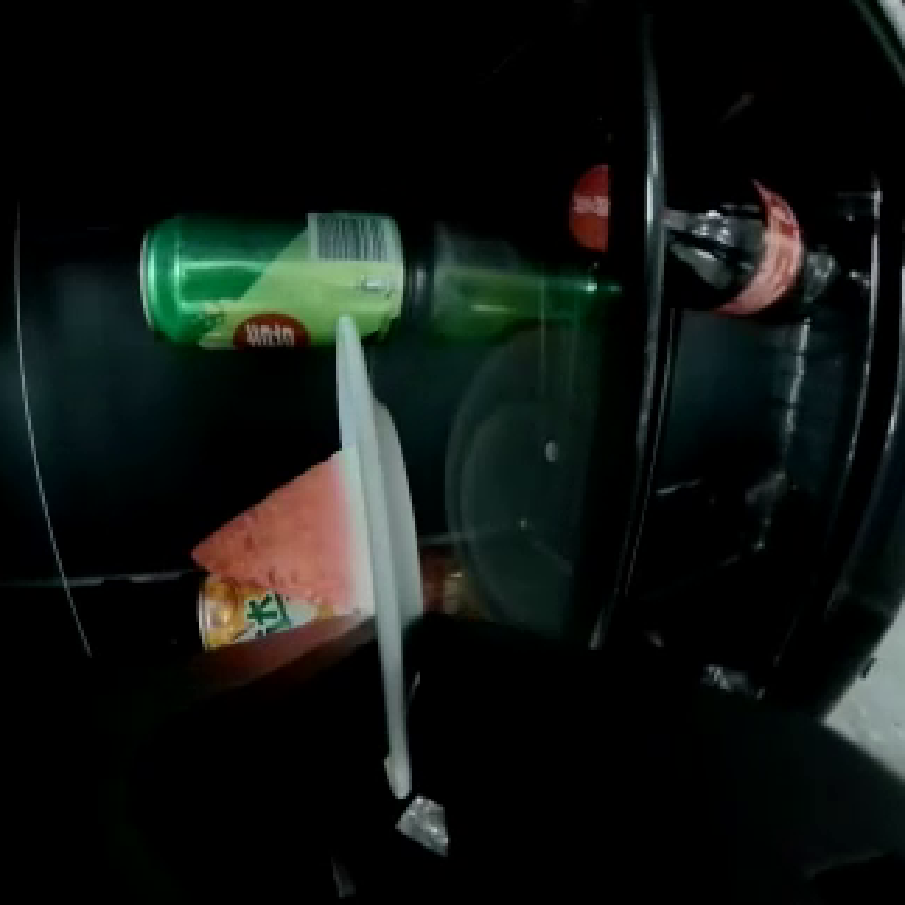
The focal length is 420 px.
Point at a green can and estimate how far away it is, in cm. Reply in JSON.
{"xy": [228, 284], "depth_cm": 15.9}
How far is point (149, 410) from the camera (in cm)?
28.8
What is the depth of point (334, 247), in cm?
17.0
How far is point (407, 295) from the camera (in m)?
0.187
